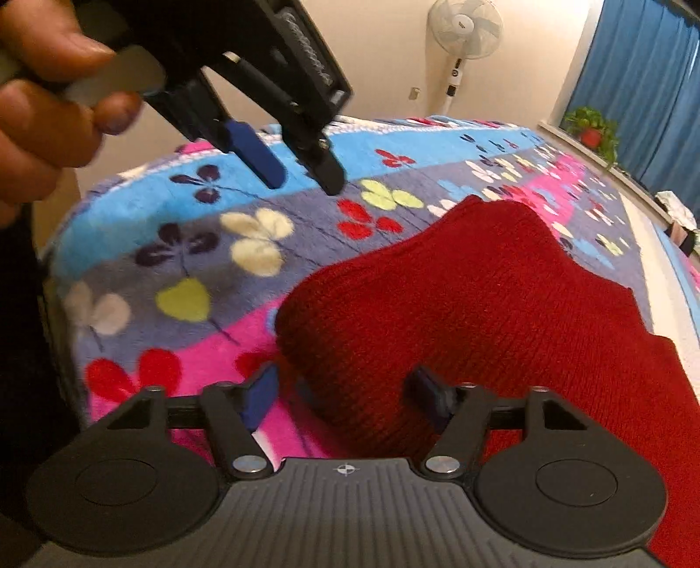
1. Give the 3D distance separating the spot at x=391, y=105 and the spot at x=397, y=137. Answer in cm. Return JSON.
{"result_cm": 156.1}
2. Is it the spot at x=221, y=297 or the spot at x=294, y=55 that's closer to the camera? Return JSON.
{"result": "spot at x=294, y=55"}
3. Check whether the distance from the camera to the spot at x=397, y=137 is below 100 cm. Return JSON.
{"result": true}
4. Which of the spot at x=132, y=334 or the spot at x=353, y=77 is the shorter distance from the camera? Return JSON.
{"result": "spot at x=132, y=334"}
5. distance camera the spot at x=209, y=513
Answer in cm. Return JSON.
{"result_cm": 4.2}
6. The spot at x=391, y=105: less than 290 cm from camera? Return JSON.
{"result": true}
